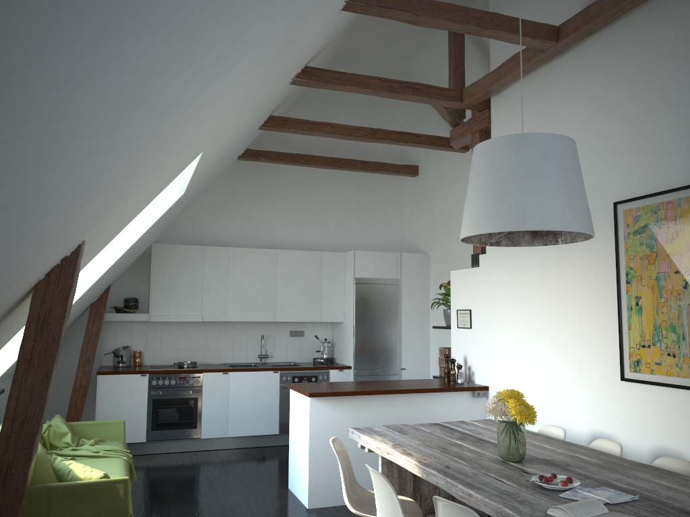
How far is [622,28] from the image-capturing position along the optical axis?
4.04m

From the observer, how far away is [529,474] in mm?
2865

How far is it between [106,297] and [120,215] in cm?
392

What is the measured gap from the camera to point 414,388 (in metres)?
5.12

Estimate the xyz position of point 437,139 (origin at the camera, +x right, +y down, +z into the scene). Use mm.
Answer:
(1072, -1383, 6911)

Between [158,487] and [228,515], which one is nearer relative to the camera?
[228,515]

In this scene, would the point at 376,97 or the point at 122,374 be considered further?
the point at 376,97

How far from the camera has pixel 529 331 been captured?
485cm

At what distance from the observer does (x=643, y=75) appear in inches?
152

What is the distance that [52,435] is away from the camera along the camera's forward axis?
4640 mm

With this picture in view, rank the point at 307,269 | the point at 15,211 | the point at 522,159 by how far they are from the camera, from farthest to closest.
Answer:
1. the point at 307,269
2. the point at 522,159
3. the point at 15,211

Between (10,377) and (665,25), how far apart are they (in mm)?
5914

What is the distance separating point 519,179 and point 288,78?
7.90 ft

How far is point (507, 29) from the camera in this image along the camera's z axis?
4.13 metres

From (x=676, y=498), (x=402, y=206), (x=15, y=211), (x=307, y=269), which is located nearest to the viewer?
(x=15, y=211)

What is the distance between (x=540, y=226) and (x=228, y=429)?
16.4 feet

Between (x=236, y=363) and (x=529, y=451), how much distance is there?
4.90m

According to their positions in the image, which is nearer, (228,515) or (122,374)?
(228,515)

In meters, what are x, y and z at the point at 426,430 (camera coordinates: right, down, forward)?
(0.54, 1.14, 3.96)

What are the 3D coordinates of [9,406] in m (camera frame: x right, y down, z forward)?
(-1.41, 0.62, 2.52)

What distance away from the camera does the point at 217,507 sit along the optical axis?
15.6ft

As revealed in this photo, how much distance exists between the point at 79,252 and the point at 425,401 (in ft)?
11.1

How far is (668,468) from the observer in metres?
3.14
